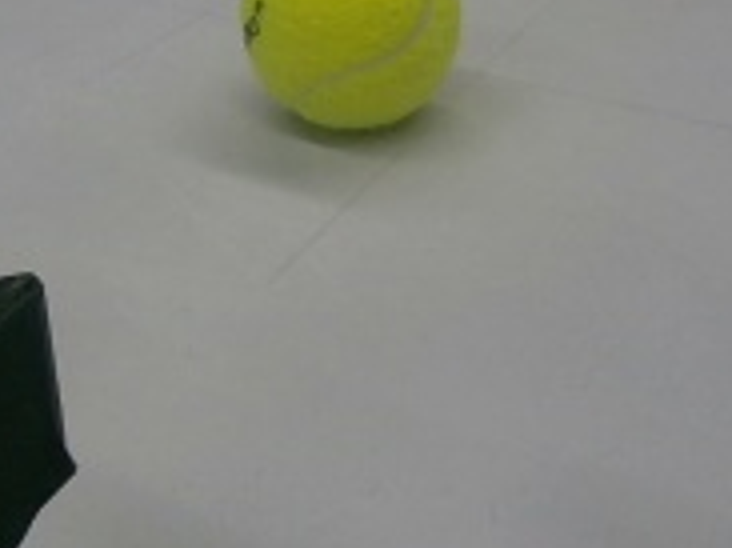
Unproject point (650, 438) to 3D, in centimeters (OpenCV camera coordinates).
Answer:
(5.9, 3.4, 17.7)

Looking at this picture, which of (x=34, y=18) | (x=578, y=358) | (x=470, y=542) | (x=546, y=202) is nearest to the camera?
(x=470, y=542)

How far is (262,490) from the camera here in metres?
0.168

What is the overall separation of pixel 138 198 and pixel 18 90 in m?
0.087

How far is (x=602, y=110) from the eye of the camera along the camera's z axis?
289mm

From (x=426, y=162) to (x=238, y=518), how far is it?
134 mm

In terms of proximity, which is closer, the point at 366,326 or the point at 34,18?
the point at 366,326

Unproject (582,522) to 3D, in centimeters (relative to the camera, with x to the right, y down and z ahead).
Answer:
(4.1, 4.7, 16.1)

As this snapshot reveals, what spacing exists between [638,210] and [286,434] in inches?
4.85

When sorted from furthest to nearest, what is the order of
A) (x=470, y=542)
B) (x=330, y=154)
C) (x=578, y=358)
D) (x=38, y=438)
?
(x=330, y=154) → (x=578, y=358) → (x=470, y=542) → (x=38, y=438)

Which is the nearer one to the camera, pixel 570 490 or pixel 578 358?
pixel 570 490

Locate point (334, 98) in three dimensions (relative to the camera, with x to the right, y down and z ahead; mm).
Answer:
(-9, -50, 250)

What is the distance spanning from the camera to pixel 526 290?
215 mm

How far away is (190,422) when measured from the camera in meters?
0.183

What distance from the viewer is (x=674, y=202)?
0.246m

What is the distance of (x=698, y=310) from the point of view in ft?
0.682

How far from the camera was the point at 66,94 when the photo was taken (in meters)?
0.300

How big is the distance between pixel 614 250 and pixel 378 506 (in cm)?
10.2

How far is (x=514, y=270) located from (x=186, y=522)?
103 mm

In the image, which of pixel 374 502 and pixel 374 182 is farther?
pixel 374 182

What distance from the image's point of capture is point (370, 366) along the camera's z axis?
0.638ft

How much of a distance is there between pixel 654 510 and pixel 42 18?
30.2cm

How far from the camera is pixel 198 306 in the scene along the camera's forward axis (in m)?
0.212
